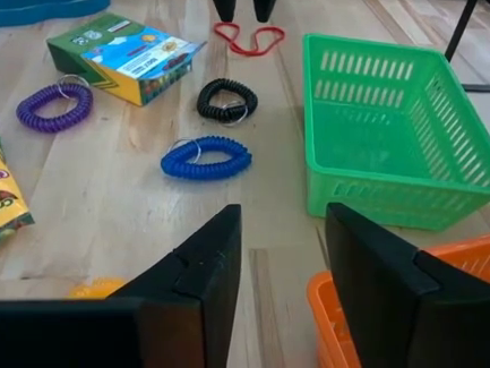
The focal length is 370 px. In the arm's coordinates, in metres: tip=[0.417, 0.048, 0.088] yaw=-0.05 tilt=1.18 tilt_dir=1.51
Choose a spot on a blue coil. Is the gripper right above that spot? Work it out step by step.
Blue coil: at (180, 169)
Where the gripper would land: (271, 352)
Error right in the image ~ -0.058 m
Error up in the image ~ 0.107 m
Image right, in the arm's axes = (cos(yaw), sin(yaw)) = (cos(-0.05), sin(-0.05)) = (0.999, -0.050)
Image up, in the arm's axes = (-sin(yaw), cos(yaw)) = (0.050, 0.999)
Move = error right * image right + error up * image up = -0.058 * (0.999, -0.050) + 0.107 * (0.050, 0.999) = (-0.053, 0.110) m
Target = tip + move = (0.417, 0.048) + (-0.053, 0.110) = (0.364, 0.158) m
Distance to move = sqrt((-0.053)**2 + 0.110**2) = 0.122 m
Lined up (within 0.02 m)? 0.122 >= 0.02, so no
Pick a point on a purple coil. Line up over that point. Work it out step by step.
Purple coil: at (49, 125)
Where the gripper would land: (271, 352)
Error right in the image ~ -0.158 m
Error up in the image ~ 0.143 m
Image right, in the arm's axes = (cos(yaw), sin(yaw)) = (cos(-0.05), sin(-0.05)) = (0.999, -0.050)
Image up, in the arm's axes = (-sin(yaw), cos(yaw)) = (0.050, 0.999)
Move = error right * image right + error up * image up = -0.158 * (0.999, -0.050) + 0.143 * (0.050, 0.999) = (-0.151, 0.151) m
Target = tip + move = (0.417, 0.048) + (-0.151, 0.151) = (0.266, 0.199) m
Distance to move = sqrt((-0.151)**2 + 0.151**2) = 0.214 m
Lined up before moving (within 0.02 m)? 0.214 >= 0.02, so no
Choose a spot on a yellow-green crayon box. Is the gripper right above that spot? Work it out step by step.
Yellow-green crayon box: at (127, 57)
Where the gripper would land: (271, 352)
Error right in the image ~ -0.116 m
Error up in the image ~ 0.208 m
Image right, in the arm's axes = (cos(yaw), sin(yaw)) = (cos(-0.05), sin(-0.05)) = (0.999, -0.050)
Image up, in the arm's axes = (-sin(yaw), cos(yaw)) = (0.050, 0.999)
Move = error right * image right + error up * image up = -0.116 * (0.999, -0.050) + 0.208 * (0.050, 0.999) = (-0.105, 0.214) m
Target = tip + move = (0.417, 0.048) + (-0.105, 0.214) = (0.312, 0.262) m
Distance to move = sqrt((-0.105)**2 + 0.214**2) = 0.238 m
Lined up (within 0.02 m)? 0.238 >= 0.02, so no
